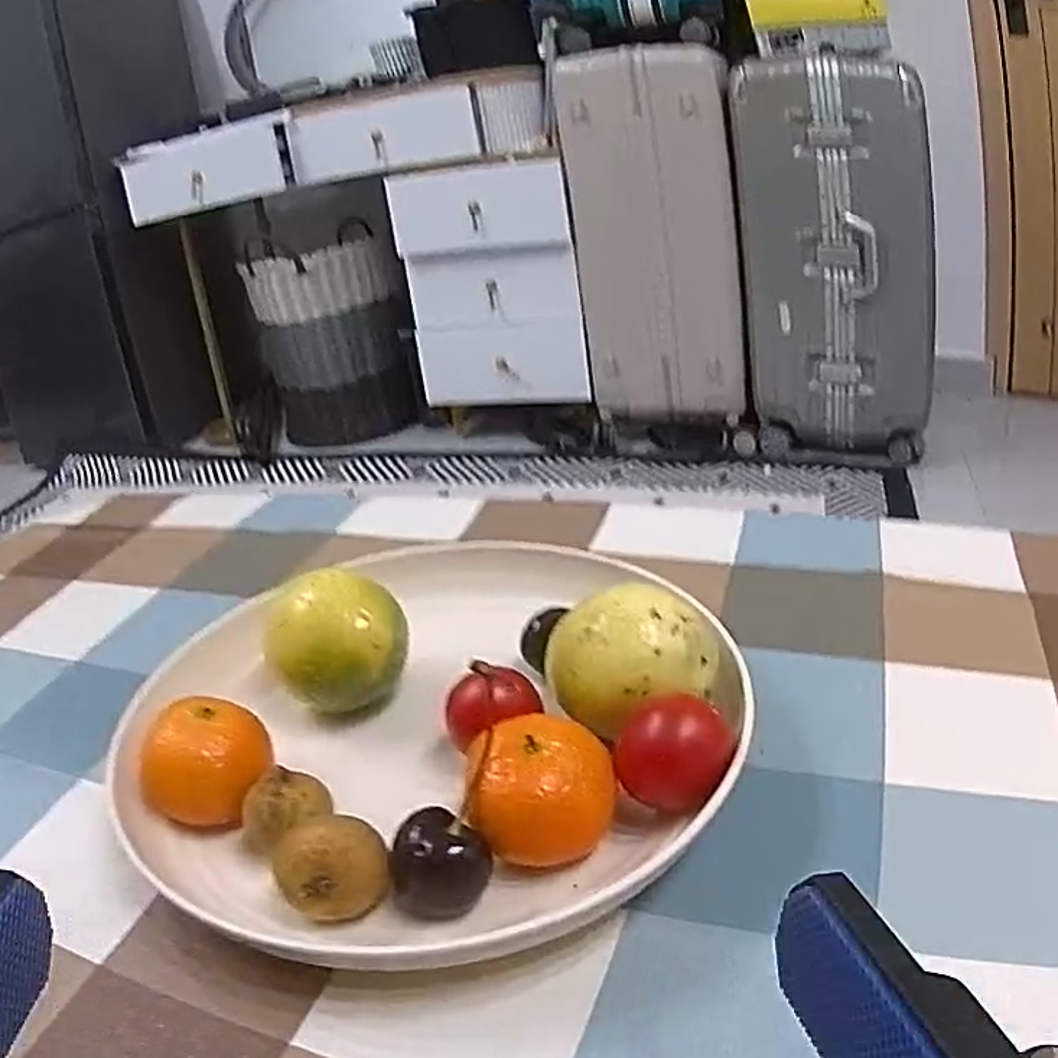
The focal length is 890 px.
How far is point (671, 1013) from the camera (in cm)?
18.7
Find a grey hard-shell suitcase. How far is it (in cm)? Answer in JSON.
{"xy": [833, 162], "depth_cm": 117.8}
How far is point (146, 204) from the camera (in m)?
1.69
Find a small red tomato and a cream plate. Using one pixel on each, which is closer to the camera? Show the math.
Small red tomato: pixel (673, 755), depth ~ 21.7 cm
Cream plate: pixel (391, 761), depth ~ 28.1 cm
Compare the depths: 21.7 < 28.1
Answer: small red tomato
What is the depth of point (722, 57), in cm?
122.5
